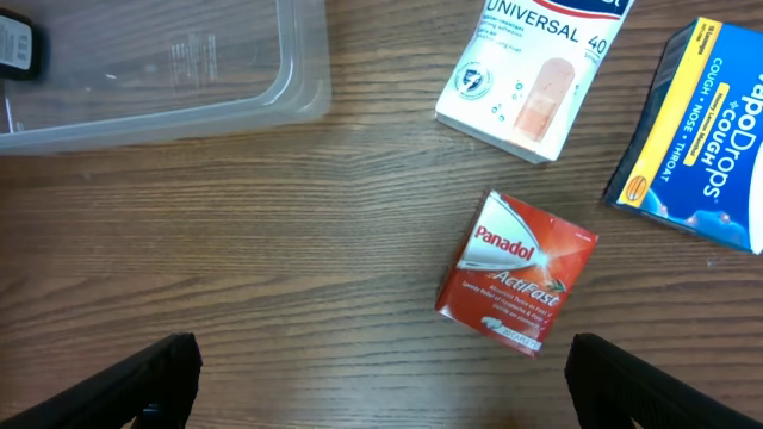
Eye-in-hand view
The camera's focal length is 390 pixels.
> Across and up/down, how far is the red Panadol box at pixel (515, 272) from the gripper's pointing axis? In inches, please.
The alignment correction needed for the red Panadol box at pixel (515, 272) in the gripper's frame is 3.3 in to the right and 2.4 in down.
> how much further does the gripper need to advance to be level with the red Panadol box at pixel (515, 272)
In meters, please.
Something like 0.131 m.
